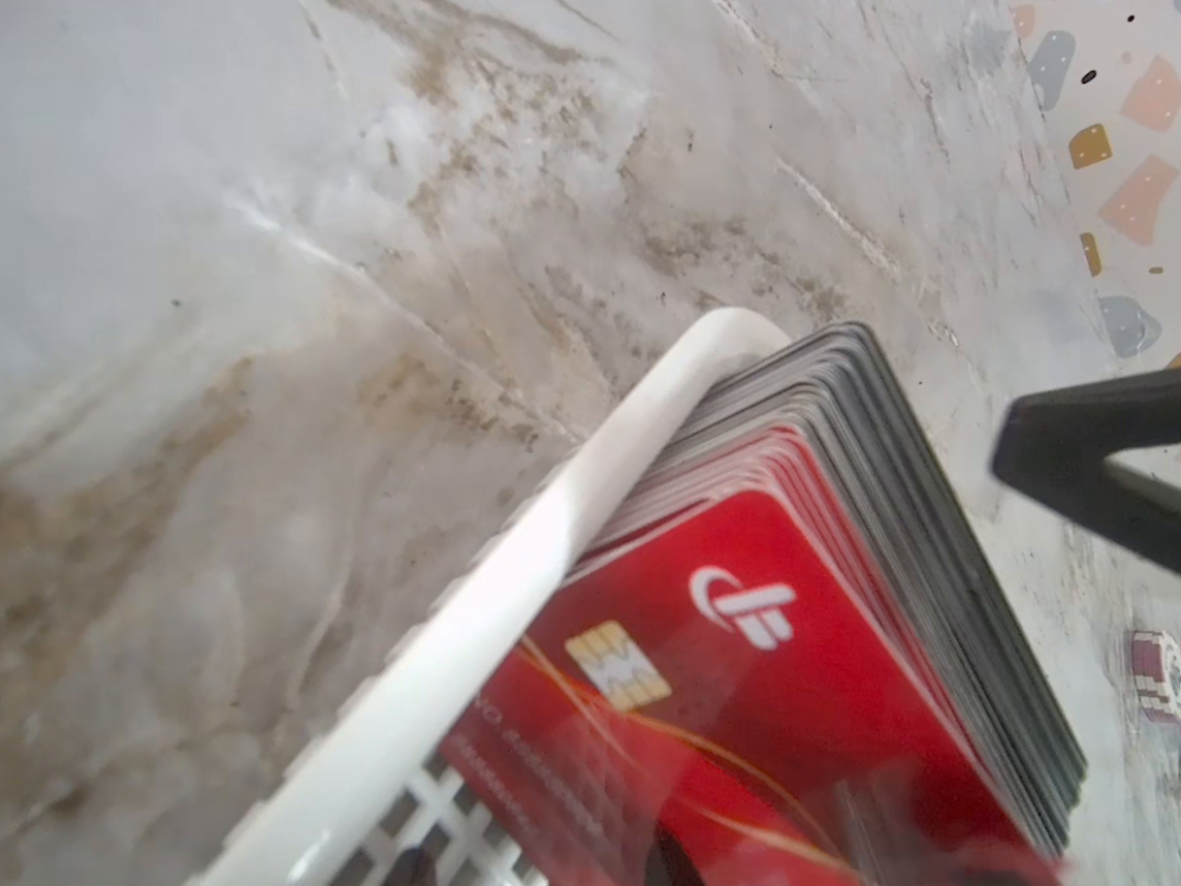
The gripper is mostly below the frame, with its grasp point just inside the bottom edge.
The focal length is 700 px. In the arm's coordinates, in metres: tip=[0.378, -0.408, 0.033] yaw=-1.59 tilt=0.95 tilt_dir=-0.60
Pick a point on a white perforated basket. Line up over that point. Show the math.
White perforated basket: pixel (475, 596)
Spot straight below the gripper: (496, 868)
Offset right in the image ~ -0.027 m
Offset up in the image ~ 0.031 m
Image right, in the arm's axes = (cos(yaw), sin(yaw)) = (cos(-1.59), sin(-1.59)) = (-0.019, -1.000)
Image up, in the arm's axes = (-sin(yaw), cos(yaw)) = (1.000, -0.019)
Move = offset right * image right + offset up * image up = -0.027 * (-0.019, -1.000) + 0.031 * (1.000, -0.019) = (0.032, 0.026) m
Goal = tip + move = (0.378, -0.408) + (0.032, 0.026) = (0.410, -0.382) m
Distance to move = sqrt(0.032**2 + 0.026**2) = 0.041 m
Already lined up (within 0.02 m)? 0.041 >= 0.02, so no
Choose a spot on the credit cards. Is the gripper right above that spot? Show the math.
Credit cards: pixel (762, 658)
Spot straight below the gripper: (496, 868)
Offset right in the image ~ 0.007 m
Offset up in the image ~ 0.026 m
Image right, in the arm's axes = (cos(yaw), sin(yaw)) = (cos(-1.59), sin(-1.59)) = (-0.019, -1.000)
Image up, in the arm's axes = (-sin(yaw), cos(yaw)) = (1.000, -0.019)
Move = offset right * image right + offset up * image up = 0.007 * (-0.019, -1.000) + 0.026 * (1.000, -0.019) = (0.026, -0.007) m
Goal = tip + move = (0.378, -0.408) + (0.026, -0.007) = (0.404, -0.415) m
Distance to move = sqrt(0.026**2 + (-0.007)**2) = 0.027 m
Lined up (within 0.02 m)? 0.027 >= 0.02, so no
